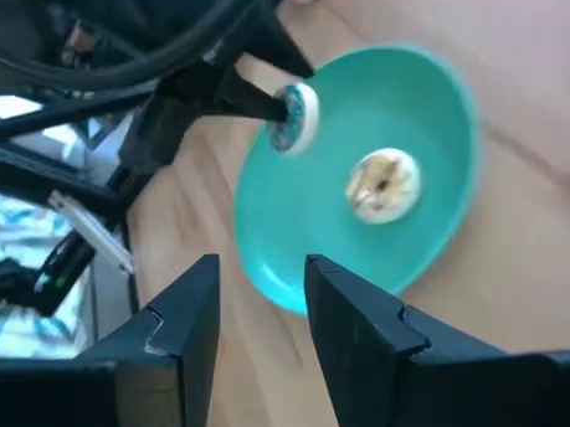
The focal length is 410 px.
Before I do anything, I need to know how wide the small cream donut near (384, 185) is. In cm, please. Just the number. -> 4.7
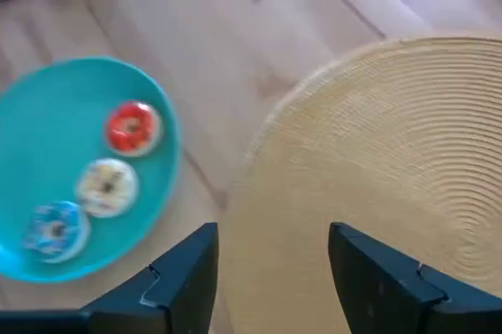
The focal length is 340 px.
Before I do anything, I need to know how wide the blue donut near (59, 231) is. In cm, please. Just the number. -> 4.6
